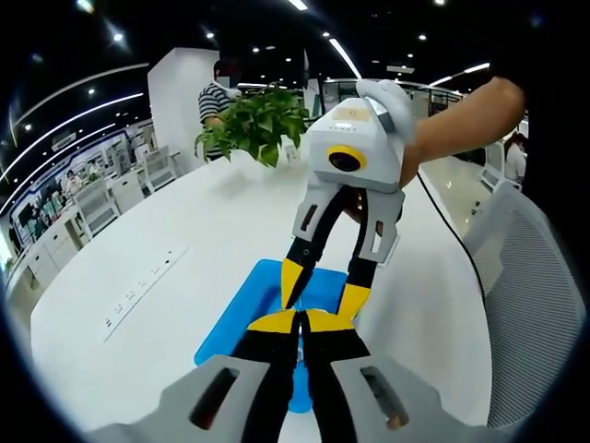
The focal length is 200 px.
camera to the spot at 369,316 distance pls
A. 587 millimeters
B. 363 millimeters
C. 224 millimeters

C

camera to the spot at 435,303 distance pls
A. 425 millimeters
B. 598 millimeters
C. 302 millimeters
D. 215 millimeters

D

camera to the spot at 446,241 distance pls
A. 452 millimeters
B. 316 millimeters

B

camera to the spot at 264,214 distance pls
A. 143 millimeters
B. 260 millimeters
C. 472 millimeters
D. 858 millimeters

C

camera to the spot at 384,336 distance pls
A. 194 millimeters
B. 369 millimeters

A

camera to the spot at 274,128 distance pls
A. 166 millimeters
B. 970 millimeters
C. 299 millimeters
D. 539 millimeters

D

